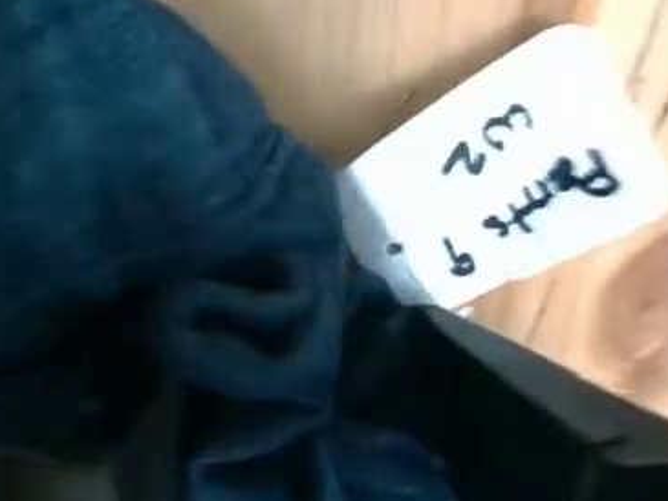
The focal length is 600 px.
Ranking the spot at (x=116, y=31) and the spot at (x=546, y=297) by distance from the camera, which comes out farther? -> spot at (x=546, y=297)
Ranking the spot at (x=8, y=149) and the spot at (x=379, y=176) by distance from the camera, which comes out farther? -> spot at (x=379, y=176)
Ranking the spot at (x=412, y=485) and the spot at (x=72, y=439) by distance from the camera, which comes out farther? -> spot at (x=412, y=485)
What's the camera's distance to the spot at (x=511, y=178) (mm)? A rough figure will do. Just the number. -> 98
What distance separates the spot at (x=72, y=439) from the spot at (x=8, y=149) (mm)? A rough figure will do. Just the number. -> 41
